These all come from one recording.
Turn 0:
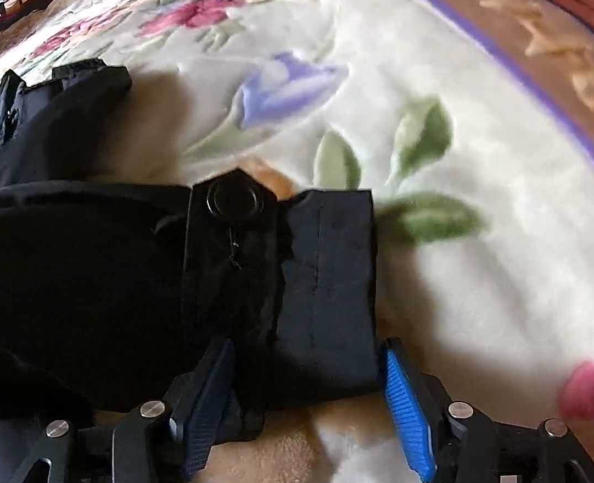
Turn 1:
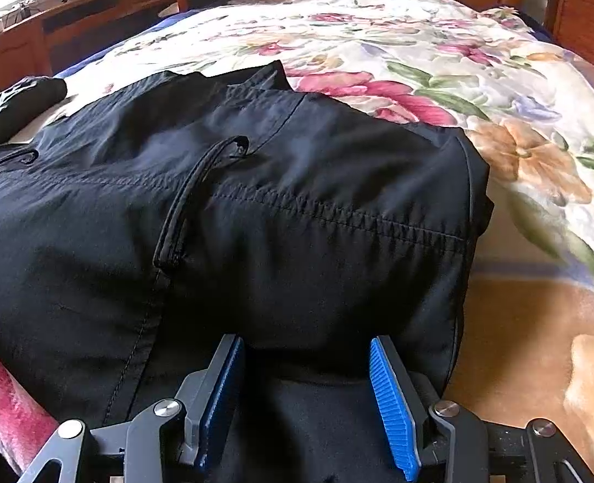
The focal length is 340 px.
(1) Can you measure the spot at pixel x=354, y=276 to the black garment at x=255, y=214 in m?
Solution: 0.043 metres
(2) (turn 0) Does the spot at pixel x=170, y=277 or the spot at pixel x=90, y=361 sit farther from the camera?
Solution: the spot at pixel x=170, y=277
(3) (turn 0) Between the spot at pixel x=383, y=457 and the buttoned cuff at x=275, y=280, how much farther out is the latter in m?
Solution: 0.031 metres
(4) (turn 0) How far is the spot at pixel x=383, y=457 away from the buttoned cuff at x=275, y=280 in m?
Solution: 0.072 metres
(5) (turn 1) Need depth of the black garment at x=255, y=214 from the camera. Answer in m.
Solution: 0.128 metres
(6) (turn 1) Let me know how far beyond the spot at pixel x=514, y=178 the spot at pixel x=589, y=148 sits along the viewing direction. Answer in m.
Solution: 0.041 metres
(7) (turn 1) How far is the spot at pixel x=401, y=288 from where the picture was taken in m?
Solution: 0.120 metres
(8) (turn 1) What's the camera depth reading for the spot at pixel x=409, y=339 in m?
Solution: 0.120 metres
